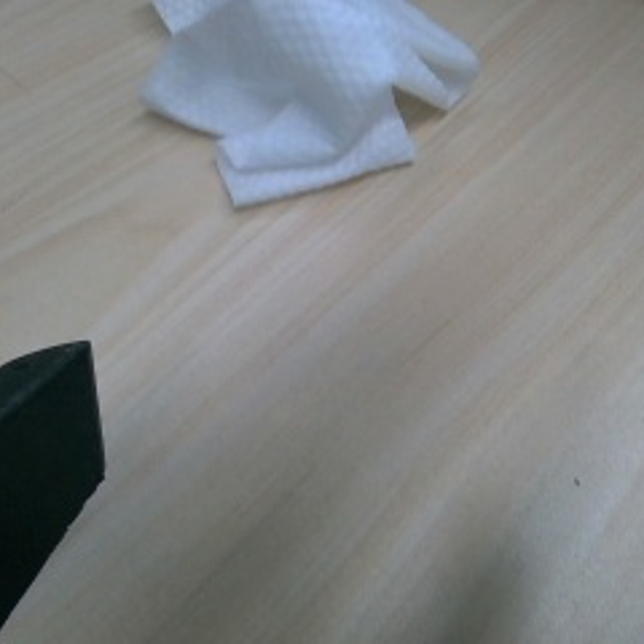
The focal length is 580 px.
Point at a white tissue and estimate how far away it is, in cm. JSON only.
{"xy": [277, 76], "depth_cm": 16.7}
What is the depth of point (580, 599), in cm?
12.3
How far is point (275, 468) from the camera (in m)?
0.135
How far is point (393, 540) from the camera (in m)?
0.128
